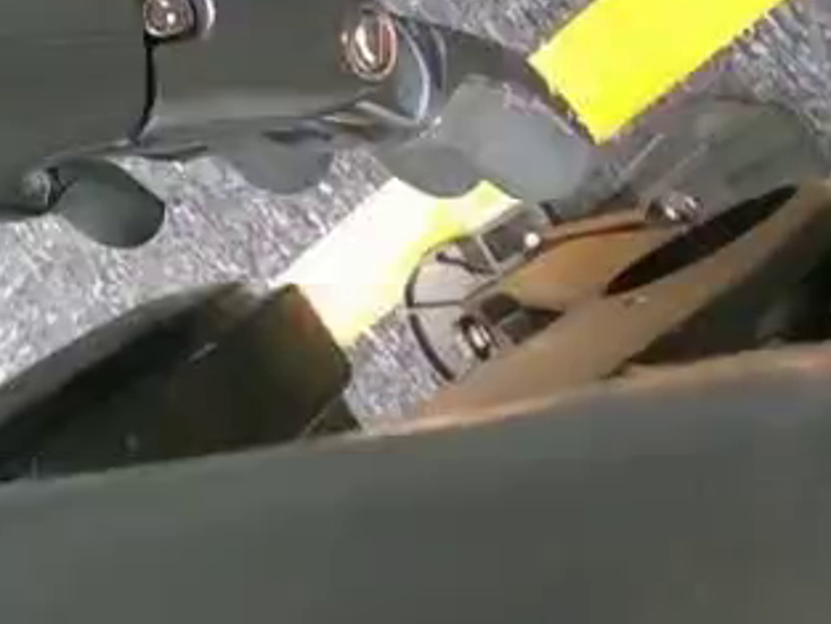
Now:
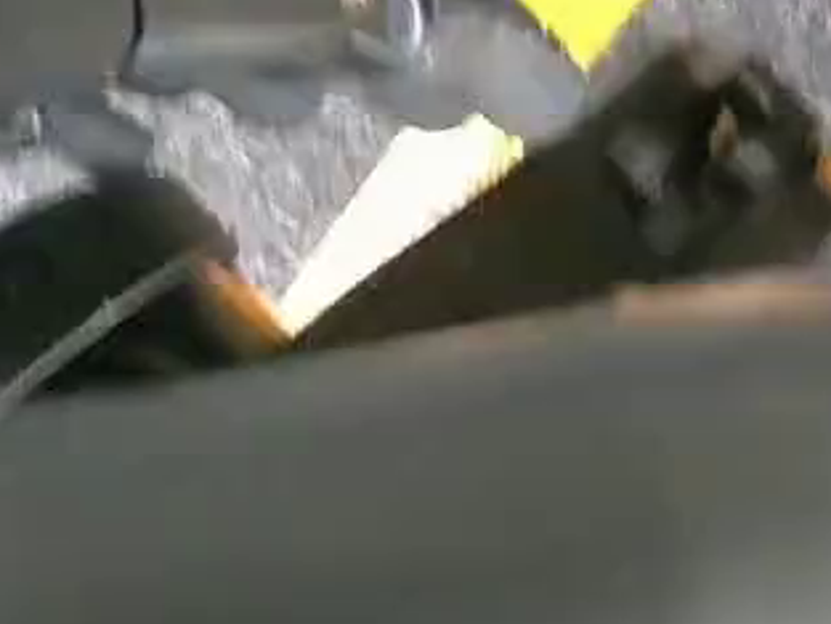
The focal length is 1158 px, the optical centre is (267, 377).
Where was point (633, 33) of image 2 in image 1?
[715, 72]
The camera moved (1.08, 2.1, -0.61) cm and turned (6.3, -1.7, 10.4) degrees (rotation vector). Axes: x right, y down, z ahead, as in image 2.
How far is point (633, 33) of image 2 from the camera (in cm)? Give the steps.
Same point in image 1: (715, 72)
Lens distortion: small
Corrected for the turn = (715, 72) rotated by (-6.3, 1.7, -10.4) degrees = (692, 125)
Parallax in y = 125 − 33 = 92 px
Pixels from centre = 125 − 377 = -252 px
Depth = (focal length × move down − pixels from centre × move ahead) ÷ parallax = (1158 × 2.1 − (-252) × (-0.61)) ÷ 92 = (2431.8 − 153.72) ÷ 92 = 2278.08 ÷ 92 = 24.8 cm
